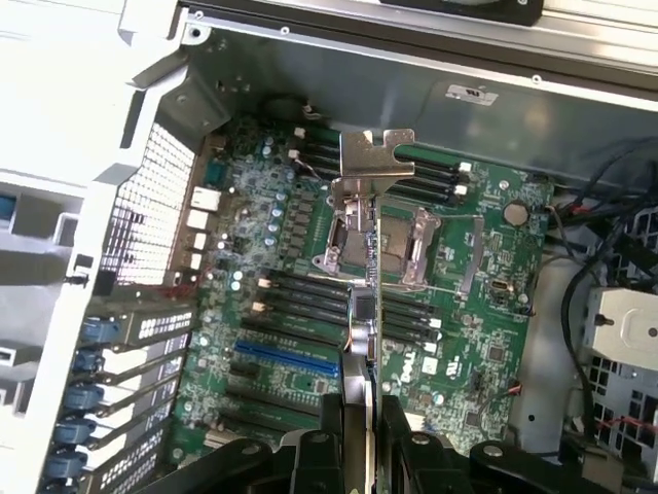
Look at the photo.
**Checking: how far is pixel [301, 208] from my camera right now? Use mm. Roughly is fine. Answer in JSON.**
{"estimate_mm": 357}

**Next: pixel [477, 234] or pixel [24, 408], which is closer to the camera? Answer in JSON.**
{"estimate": "pixel [477, 234]"}

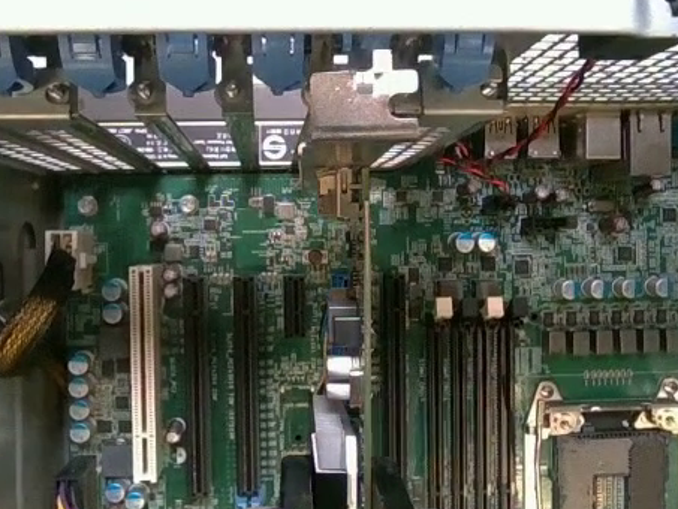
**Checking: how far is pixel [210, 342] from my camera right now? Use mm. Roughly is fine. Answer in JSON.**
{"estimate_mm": 242}

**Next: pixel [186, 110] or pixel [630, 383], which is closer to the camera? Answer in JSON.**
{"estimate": "pixel [186, 110]"}

